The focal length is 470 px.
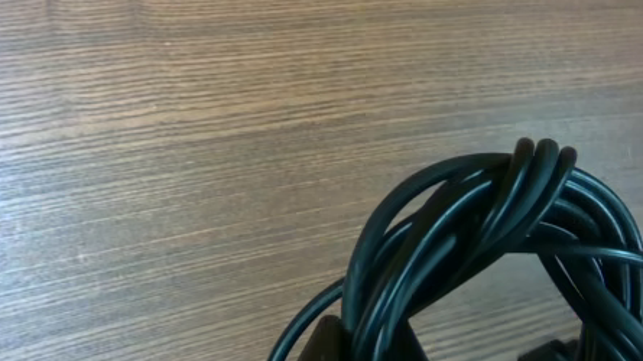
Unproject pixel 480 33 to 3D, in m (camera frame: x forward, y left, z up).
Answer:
(0.274, -0.096, 0.089)

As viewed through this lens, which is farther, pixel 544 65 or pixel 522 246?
pixel 544 65

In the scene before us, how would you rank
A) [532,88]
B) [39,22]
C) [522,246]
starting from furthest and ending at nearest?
[532,88] → [39,22] → [522,246]

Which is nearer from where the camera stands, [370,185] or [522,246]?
[522,246]

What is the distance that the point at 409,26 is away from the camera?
0.265m

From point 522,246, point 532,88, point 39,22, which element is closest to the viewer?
point 522,246

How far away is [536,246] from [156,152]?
18.9cm

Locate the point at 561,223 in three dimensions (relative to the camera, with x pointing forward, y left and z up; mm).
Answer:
(99, -53, -9)

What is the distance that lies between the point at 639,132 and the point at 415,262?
28.6cm

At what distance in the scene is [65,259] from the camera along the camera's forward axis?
0.226m

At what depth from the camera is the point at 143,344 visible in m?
0.230

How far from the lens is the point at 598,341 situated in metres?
0.105

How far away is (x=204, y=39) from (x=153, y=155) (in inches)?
2.51

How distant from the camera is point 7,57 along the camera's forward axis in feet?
0.744

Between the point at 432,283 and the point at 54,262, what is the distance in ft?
0.642

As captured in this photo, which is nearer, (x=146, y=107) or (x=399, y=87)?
(x=146, y=107)

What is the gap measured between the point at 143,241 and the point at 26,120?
0.076 meters

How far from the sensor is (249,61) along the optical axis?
0.247 metres

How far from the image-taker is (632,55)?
296 millimetres

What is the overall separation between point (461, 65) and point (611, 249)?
0.629 ft

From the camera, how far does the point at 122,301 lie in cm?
22.9

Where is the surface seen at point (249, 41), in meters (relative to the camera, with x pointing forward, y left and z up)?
(0.248, 0.037, 0.073)

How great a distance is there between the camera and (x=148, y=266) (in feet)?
0.763
